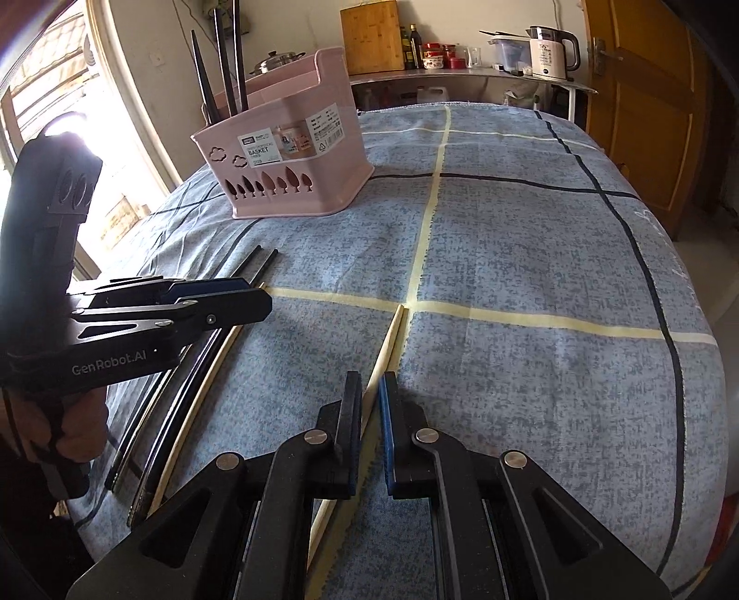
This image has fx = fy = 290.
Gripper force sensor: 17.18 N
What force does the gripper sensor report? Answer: 17.18 N
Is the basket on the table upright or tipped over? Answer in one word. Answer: Upright
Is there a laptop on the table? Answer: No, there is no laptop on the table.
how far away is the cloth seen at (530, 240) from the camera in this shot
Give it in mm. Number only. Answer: 158
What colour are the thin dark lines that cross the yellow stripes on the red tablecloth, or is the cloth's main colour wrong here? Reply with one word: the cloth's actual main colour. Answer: Blue
